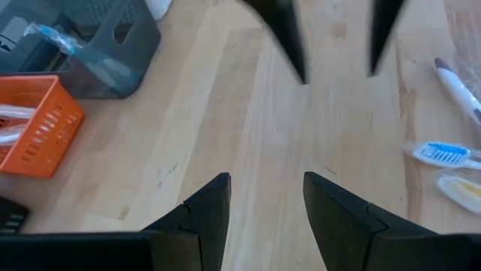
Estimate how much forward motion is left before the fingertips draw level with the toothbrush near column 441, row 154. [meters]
0.068 meters forward.

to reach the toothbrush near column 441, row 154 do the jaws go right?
yes

